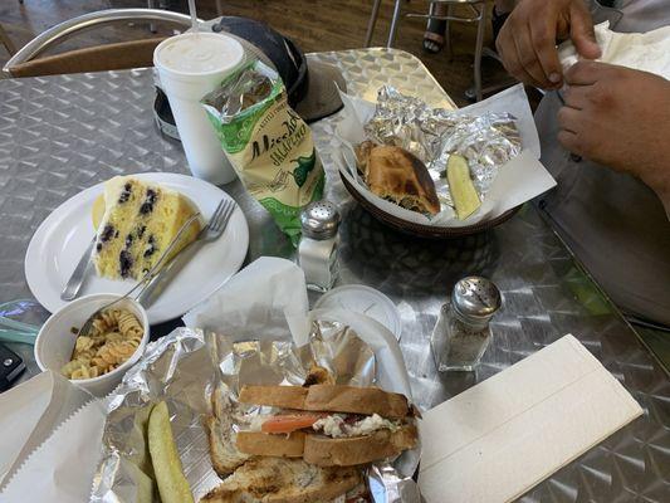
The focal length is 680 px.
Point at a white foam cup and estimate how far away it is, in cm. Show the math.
Pixel: (186, 92)
Edge pixels: (191, 33), (206, 180)
Size in pixels = √((206 - 191)² + (180 - 33)²) = 148 px
Real size ≈ 15.5 cm
Distance from the camera = focal length × real size / size in pixels = 680 × 15.5 / 148 = 71.2 cm
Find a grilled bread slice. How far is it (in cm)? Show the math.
Pixel: (329, 445)
Edge pixels: (238, 447), (415, 444)
Size in pixels = √((415 - 238)² + (447 - 444)²) = 177 px
Real size ≈ 14.0 cm
Distance from the camera = focal length × real size / size in pixels = 680 × 14.0 / 177 = 53.8 cm
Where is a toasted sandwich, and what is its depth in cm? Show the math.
Pixel: (328, 424)
Edge pixels: (238, 431), (415, 426)
Size in pixels = √((415 - 238)² + (431 - 426)²) = 177 px
Real size ≈ 14.2 cm
Distance from the camera = focal length × real size / size in pixels = 680 × 14.2 / 177 = 54.6 cm
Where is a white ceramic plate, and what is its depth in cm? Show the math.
Pixel: (81, 230)
Edge pixels: (25, 255), (247, 245)
Size in pixels = √((247 - 25)² + (255 - 245)²) = 222 px
Real size ≈ 22.5 cm
Distance from the camera = focal length × real size / size in pixels = 680 × 22.5 / 222 = 68.9 cm
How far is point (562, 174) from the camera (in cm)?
85.7
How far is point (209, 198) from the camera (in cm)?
75.6
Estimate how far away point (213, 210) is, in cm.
74.3
